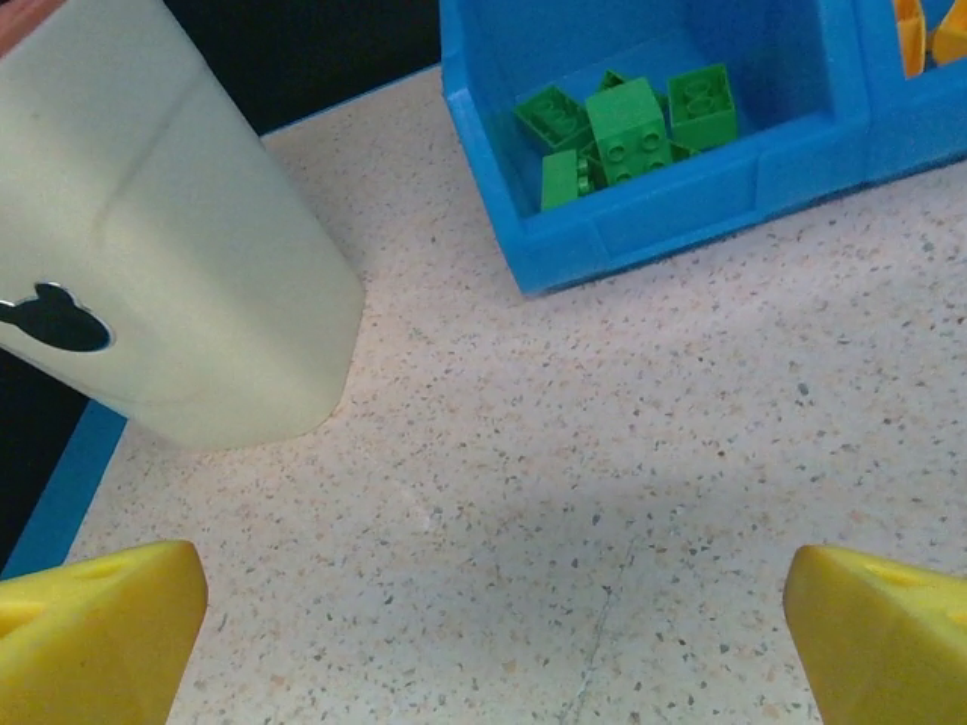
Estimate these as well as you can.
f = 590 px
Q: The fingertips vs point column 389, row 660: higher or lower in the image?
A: higher
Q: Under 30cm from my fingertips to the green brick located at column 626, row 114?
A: yes
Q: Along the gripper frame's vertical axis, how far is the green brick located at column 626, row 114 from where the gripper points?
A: up: 5.2cm
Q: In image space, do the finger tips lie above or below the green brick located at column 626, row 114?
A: below
